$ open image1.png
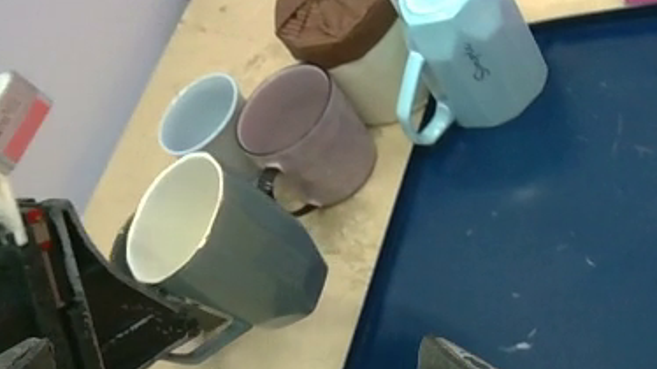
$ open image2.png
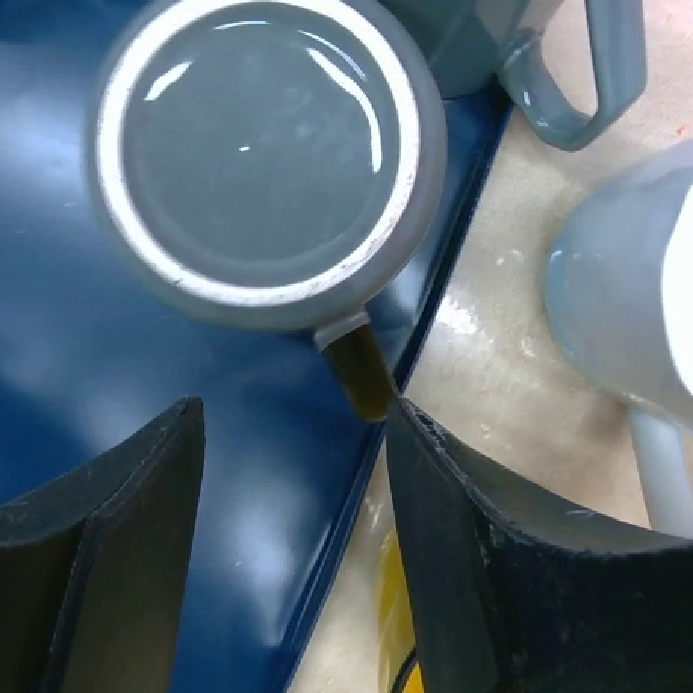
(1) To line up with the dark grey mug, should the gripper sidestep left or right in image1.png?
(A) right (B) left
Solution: B
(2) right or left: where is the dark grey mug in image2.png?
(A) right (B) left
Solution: A
